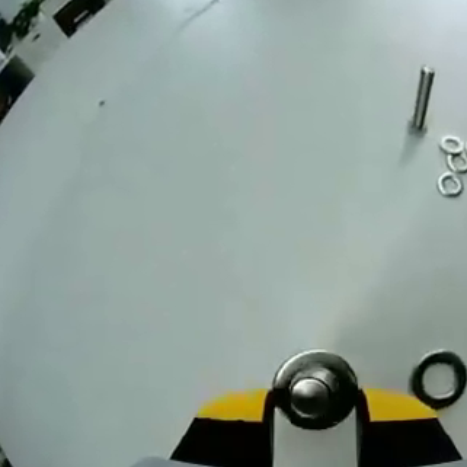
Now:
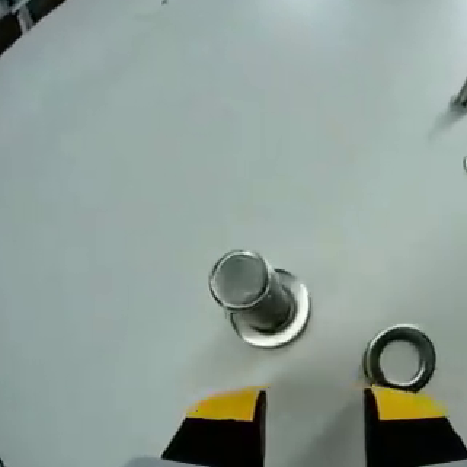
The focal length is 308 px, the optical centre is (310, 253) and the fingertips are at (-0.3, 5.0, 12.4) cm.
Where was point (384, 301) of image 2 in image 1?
[408, 334]
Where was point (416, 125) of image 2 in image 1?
[383, 158]
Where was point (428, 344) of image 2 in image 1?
[458, 361]
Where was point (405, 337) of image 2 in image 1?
[437, 360]
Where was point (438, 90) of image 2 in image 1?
[392, 117]
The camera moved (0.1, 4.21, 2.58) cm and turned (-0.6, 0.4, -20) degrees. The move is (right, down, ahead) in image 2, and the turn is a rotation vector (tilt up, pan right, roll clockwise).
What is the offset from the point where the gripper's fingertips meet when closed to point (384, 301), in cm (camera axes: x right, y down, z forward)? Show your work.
Match in image 1: (408, 334)
Lens distortion: too large to triangulate
Estimated depth ≈ 14.8 cm
Right of the camera ≈ 3.7 cm
Down from the camera ≈ 2.4 cm
From the fingertips = (right, down, depth) − fingertips = (3.7, 2.4, 14.8) − (-0.3, 5.0, 12.4) = (4.0, -2.6, 2.4) cm
If I closed now, would that point be between the fingertips? no
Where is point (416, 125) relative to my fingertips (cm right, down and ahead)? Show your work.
Match in image 1: (383, 158)
Lens distortion: too large to triangulate
Estimated depth ≈ 18.4 cm
Right of the camera ≈ 7.1 cm
Down from the camera ≈ -8.5 cm
From the fingertips = (right, down, depth) − fingertips = (7.1, -8.5, 18.4) − (-0.3, 5.0, 12.4) = (7.4, -13.5, 6.0) cm
If I closed now, would that point be between the fingertips? no
